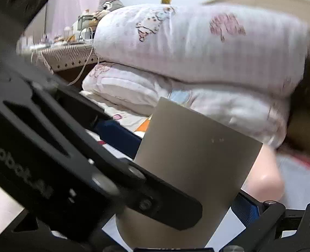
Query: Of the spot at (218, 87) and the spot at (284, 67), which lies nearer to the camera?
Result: The spot at (284, 67).
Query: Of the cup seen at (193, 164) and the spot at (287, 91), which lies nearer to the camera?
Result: The cup seen at (193, 164).
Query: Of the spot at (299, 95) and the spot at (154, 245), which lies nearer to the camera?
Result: The spot at (154, 245).
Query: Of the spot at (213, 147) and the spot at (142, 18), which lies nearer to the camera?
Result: The spot at (213, 147).
